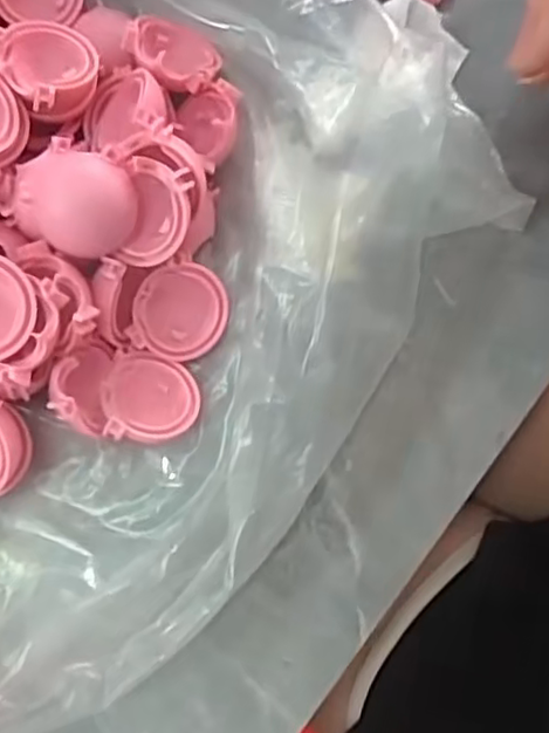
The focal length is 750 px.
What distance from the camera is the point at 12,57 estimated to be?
221 mm

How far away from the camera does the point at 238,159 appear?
24.7 centimetres

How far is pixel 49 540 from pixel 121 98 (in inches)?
5.53

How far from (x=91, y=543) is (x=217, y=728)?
0.216 feet

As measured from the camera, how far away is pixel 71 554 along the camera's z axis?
22.3 centimetres

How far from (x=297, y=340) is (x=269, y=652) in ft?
0.310

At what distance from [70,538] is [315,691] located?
86 mm

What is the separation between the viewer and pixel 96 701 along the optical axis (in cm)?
20.5

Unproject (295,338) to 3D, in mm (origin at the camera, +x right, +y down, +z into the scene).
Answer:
(5, -7, 213)

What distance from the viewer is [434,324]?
24.9 cm

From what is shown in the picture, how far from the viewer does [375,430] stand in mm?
240

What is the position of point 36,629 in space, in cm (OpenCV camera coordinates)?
(-7.1, 7.8, 21.5)

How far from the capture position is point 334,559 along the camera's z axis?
0.767ft

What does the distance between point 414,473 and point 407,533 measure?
18mm

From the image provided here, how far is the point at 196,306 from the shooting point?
0.768 ft

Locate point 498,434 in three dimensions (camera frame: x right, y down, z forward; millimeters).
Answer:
(67, 22, 243)

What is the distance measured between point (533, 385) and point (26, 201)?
0.535 ft

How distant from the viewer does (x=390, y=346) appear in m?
0.235
